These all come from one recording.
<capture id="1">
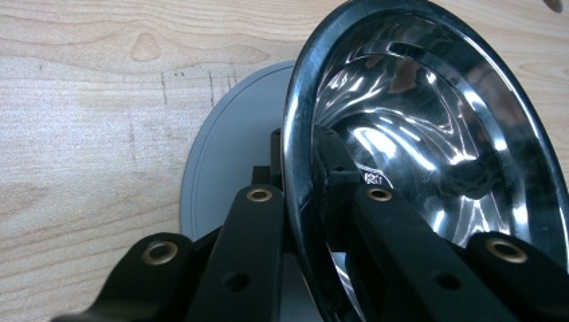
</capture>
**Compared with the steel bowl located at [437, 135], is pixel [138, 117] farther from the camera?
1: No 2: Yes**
1: No

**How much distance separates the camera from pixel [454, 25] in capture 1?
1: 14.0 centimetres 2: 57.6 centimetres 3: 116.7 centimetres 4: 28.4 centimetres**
1: 14.0 centimetres

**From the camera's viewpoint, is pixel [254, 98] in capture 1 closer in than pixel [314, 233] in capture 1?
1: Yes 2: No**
2: No

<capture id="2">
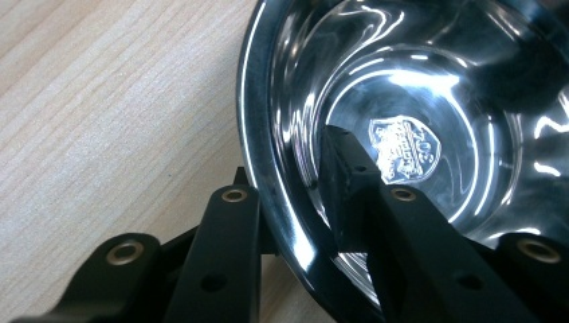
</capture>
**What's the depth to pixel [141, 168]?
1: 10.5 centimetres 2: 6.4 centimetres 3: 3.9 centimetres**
1: 10.5 centimetres

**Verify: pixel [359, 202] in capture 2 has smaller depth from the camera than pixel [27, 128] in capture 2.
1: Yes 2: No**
1: Yes

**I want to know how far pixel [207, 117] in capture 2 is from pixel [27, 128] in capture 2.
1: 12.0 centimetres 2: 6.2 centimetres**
2: 6.2 centimetres

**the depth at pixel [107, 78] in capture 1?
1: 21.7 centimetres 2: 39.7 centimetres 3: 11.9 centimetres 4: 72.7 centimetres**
3: 11.9 centimetres

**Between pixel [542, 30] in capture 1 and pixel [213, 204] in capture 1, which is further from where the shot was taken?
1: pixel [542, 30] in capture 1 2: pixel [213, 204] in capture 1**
1: pixel [542, 30] in capture 1

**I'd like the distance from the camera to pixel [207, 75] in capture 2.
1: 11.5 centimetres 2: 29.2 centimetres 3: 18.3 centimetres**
1: 11.5 centimetres

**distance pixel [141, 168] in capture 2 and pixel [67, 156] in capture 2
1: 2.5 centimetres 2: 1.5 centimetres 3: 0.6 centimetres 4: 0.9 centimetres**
1: 2.5 centimetres

